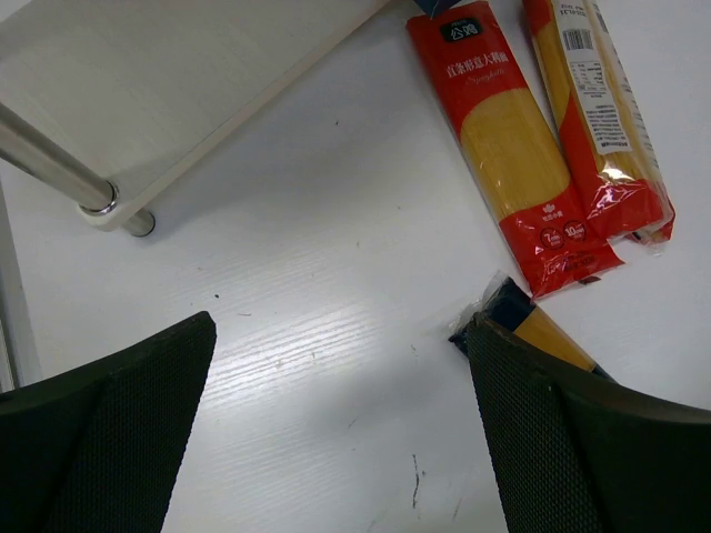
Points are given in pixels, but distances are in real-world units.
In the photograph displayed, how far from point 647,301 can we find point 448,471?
22.8 centimetres

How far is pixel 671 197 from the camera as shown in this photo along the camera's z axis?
40.1cm

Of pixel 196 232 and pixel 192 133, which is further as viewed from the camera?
pixel 196 232

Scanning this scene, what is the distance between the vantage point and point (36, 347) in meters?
0.365

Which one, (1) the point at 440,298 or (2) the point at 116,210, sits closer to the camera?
(2) the point at 116,210

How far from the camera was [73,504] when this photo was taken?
0.251ft

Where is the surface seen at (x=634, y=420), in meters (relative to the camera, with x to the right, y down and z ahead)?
(0.039, 0.021, 0.060)

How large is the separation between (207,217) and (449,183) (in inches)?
8.72

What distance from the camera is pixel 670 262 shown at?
387 millimetres

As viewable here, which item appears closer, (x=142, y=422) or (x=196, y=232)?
(x=142, y=422)

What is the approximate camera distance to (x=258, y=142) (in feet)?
1.335

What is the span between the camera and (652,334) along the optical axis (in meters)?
0.373

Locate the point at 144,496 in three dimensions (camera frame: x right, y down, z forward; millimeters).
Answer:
(-49, 53, 101)

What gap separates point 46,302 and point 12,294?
3.4 cm

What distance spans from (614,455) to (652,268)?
39.6 centimetres

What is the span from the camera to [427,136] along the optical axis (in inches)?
16.16

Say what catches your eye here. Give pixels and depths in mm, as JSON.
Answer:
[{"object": "metal leg", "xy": [56, 167], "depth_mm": 256}]

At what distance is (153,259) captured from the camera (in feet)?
1.252
